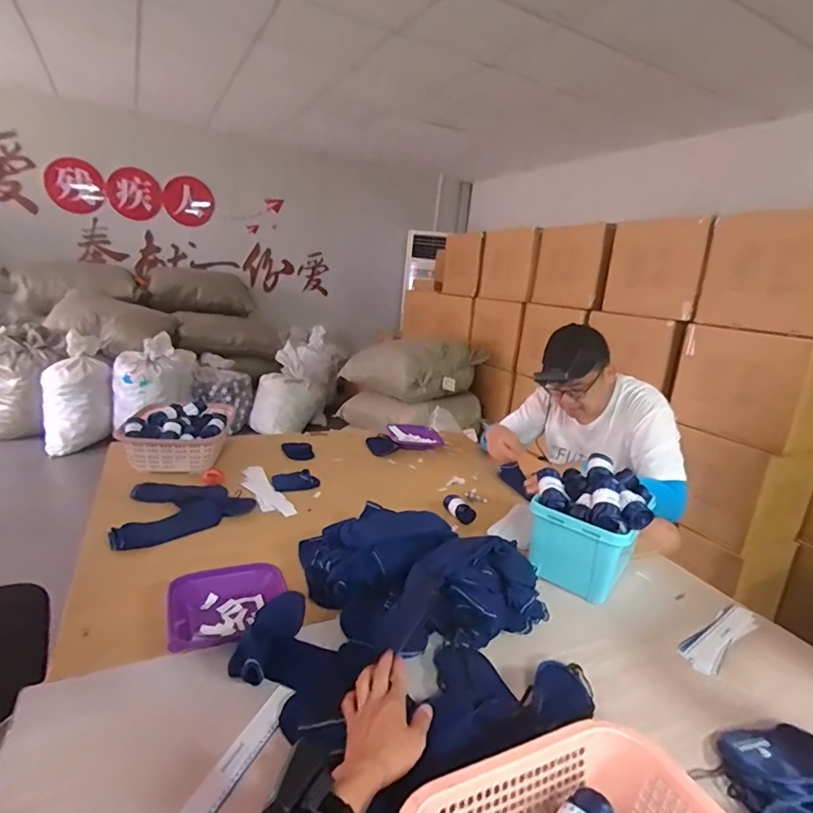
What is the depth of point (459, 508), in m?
1.196
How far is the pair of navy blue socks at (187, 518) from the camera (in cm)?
115.3
